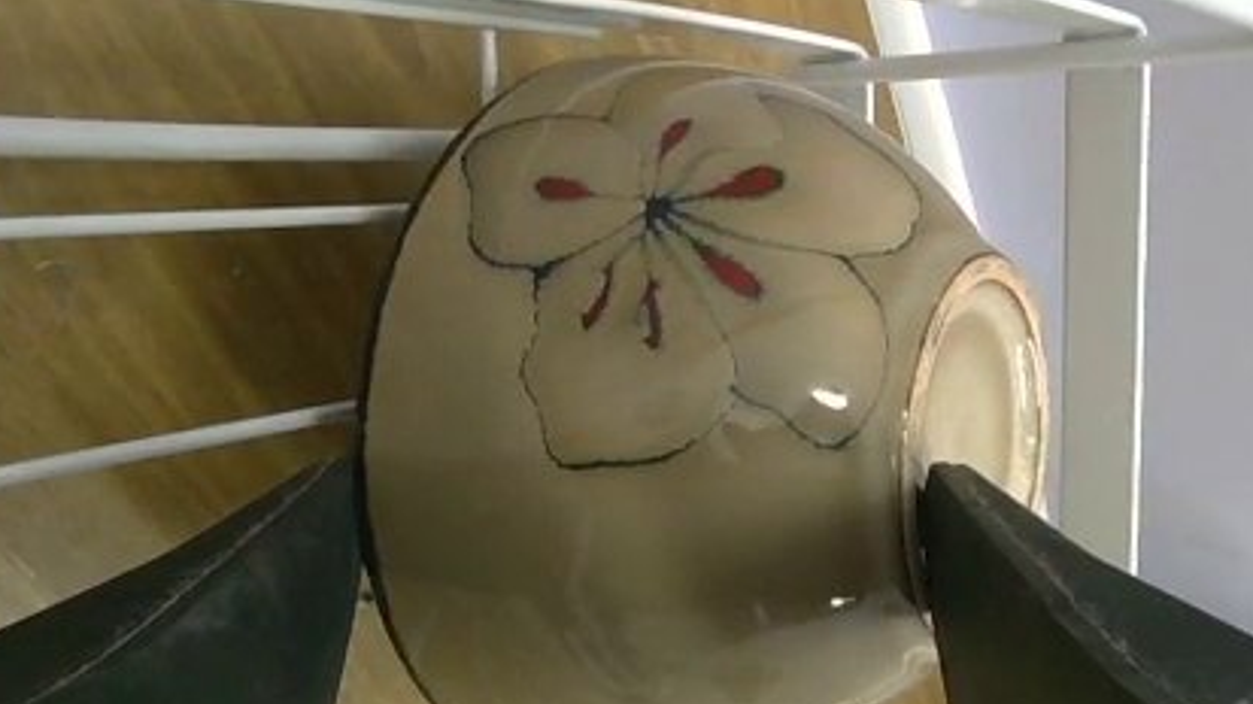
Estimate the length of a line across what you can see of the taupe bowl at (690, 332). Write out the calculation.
Actual span ≈ 9.2 cm
Edges: (366, 388), (1042, 456)
Span in the image = √((1042 - 366)² + (456 - 388)²) = 679 px
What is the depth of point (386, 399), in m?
0.144
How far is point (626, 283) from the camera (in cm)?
13.8
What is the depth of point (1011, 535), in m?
0.116
